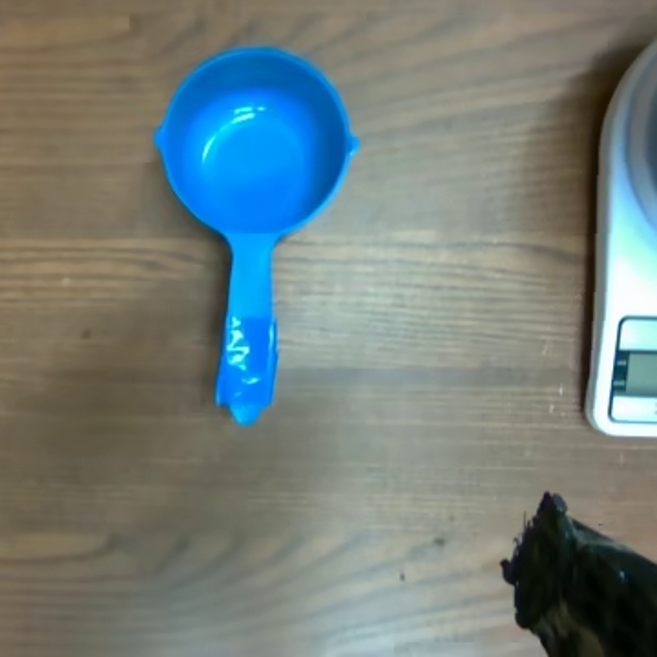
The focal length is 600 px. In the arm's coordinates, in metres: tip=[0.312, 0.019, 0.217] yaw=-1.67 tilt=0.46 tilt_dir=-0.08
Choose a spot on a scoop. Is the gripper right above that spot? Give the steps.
Scoop: pixel (258, 148)
Going straight down, the gripper lands at: (253, 405)
Error right in the picture ≈ 0.001 m
Error up in the picture ≈ 0.131 m
Picture right, in the arm's axes = (cos(yaw), sin(yaw)) = (cos(-1.67), sin(-1.67)) = (-0.099, -0.995)
Picture up, in the arm's axes = (-sin(yaw), cos(yaw)) = (0.995, -0.099)
Move = error right * picture right + error up * picture up = 0.001 * (-0.099, -0.995) + 0.131 * (0.995, -0.099) = (0.130, -0.014) m
New position = tip + move = (0.312, 0.019) + (0.130, -0.014) = (0.442, 0.005) m
Length of the move = sqrt(0.130^2 + (-0.014)^2) = 0.131 m
Lined up (within 0.02 m)? 0.131 >= 0.02, so no
